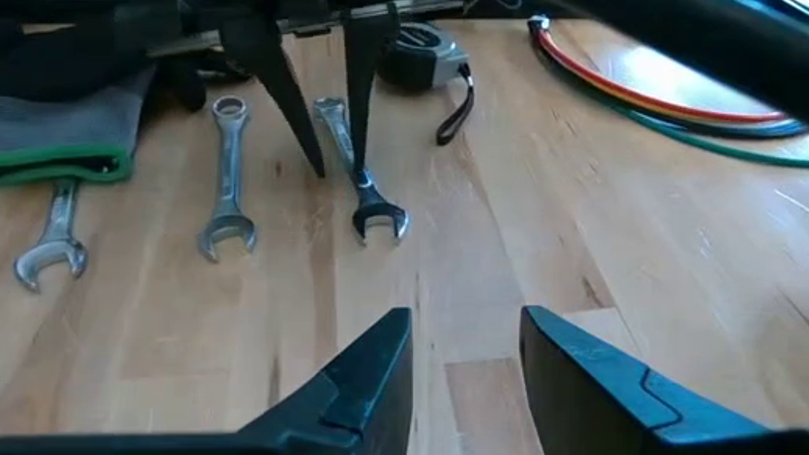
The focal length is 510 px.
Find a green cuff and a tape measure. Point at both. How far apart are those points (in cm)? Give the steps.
Green cuff: at (49, 123), depth: about 27.8 cm
Tape measure: at (421, 61), depth: about 34.8 cm
Difference in the image plane: about 21.6 cm
Depth difference = 34.8 - 27.8 = 7.0 cm
Distance = sqrt(difference in the image plane^2 + depth difference^2) = sqrt(21.6^2 + 7.0^2) = 22.7 cm
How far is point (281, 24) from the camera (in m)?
0.261
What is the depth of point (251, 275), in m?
0.241
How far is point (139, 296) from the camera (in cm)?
22.8
